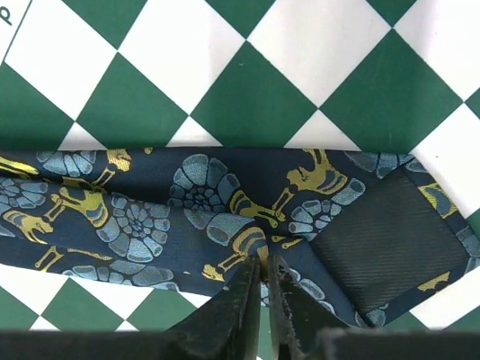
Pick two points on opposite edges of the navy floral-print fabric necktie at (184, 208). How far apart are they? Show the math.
Actual span ≈ 6.5 cm
Edges: (180, 290), (187, 148)
Apparent span = √((187 - 180)² + (290 - 148)²) = 142 px
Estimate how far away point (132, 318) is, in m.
0.21
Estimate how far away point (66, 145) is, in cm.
17.3
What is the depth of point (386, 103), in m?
0.14
